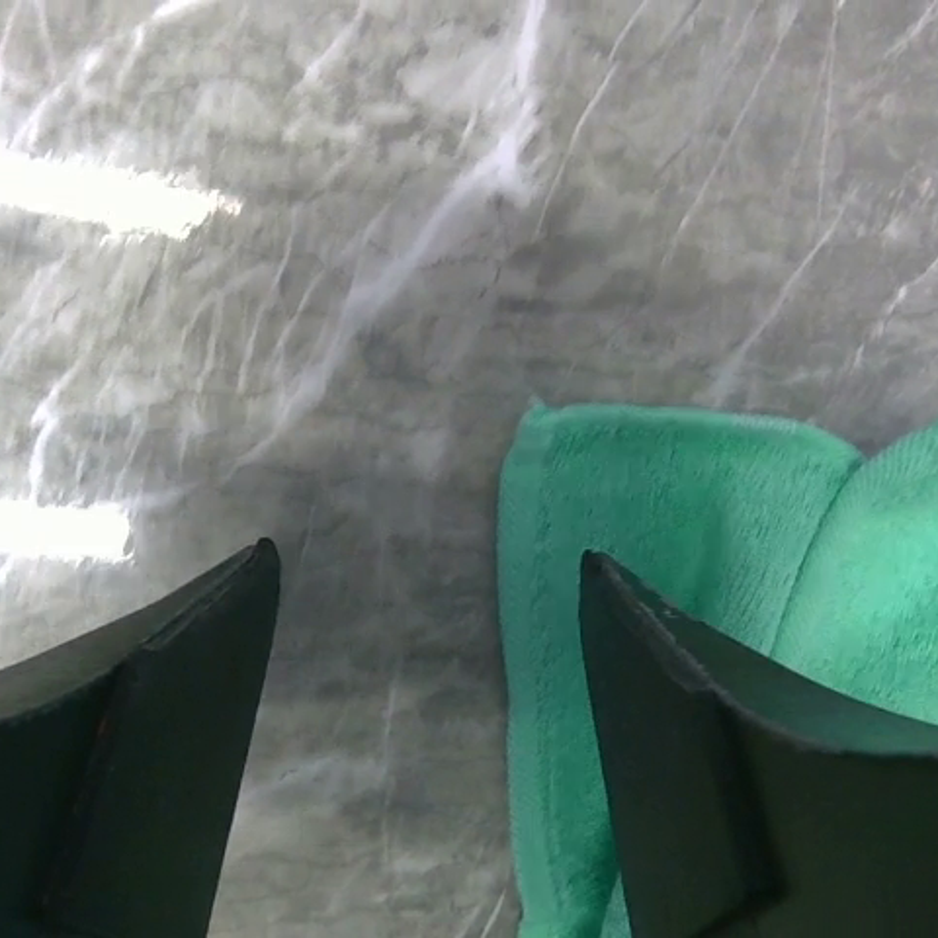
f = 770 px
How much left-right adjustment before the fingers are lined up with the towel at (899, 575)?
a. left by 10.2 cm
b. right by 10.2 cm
b
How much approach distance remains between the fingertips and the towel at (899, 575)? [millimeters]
8 mm
